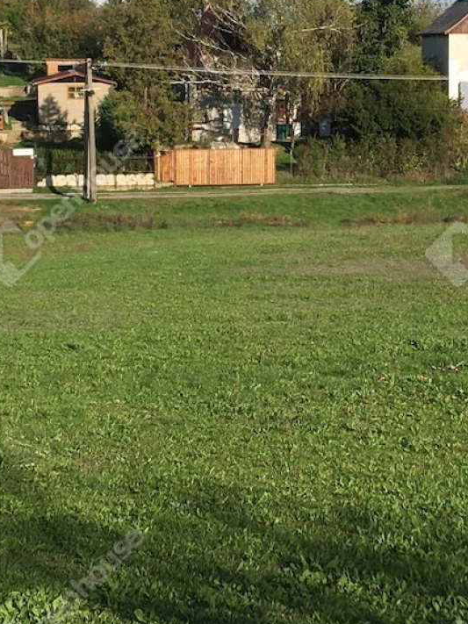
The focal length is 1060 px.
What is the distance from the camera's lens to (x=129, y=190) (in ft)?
171

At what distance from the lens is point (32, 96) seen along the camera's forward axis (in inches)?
2922

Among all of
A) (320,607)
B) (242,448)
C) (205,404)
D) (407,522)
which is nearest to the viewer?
(320,607)

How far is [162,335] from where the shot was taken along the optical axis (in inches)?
653

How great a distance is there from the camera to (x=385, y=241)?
31.5 metres

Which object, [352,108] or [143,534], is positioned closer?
[143,534]

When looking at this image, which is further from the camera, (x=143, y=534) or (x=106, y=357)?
(x=106, y=357)

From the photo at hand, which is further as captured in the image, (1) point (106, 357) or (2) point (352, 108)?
(2) point (352, 108)

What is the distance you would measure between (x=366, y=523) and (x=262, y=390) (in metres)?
4.62

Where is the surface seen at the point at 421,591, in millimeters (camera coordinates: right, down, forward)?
(1126, 1673, 6532)

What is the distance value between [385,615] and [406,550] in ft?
3.15

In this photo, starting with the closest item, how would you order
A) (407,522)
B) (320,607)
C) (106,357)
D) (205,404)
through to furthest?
(320,607)
(407,522)
(205,404)
(106,357)

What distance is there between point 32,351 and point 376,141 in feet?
139

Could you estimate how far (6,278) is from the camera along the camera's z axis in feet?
87.5

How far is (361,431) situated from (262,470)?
1500mm

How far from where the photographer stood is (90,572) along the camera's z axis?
717 cm

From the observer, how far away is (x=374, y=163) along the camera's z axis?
55.2 meters

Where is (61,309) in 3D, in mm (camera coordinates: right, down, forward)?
(-3297, -66, 20588)

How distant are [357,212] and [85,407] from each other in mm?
34396

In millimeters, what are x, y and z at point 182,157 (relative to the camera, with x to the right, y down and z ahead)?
(-2668, -7928, 54301)

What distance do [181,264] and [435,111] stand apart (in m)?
31.5

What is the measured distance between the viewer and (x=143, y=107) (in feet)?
177

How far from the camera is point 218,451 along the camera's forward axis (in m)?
9.96
